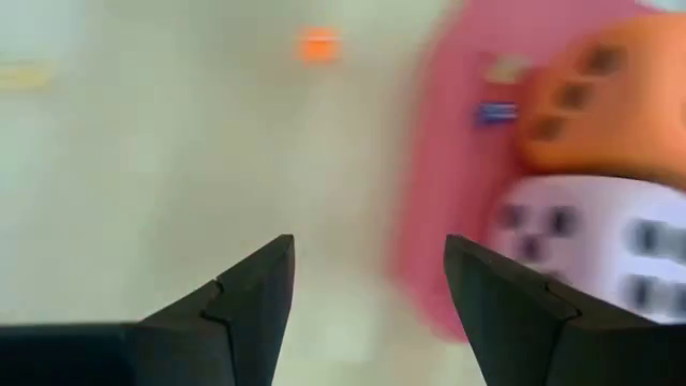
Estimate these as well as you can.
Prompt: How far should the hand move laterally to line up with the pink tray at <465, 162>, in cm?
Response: right by 7.2

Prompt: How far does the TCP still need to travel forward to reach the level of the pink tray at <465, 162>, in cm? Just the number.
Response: 12.8

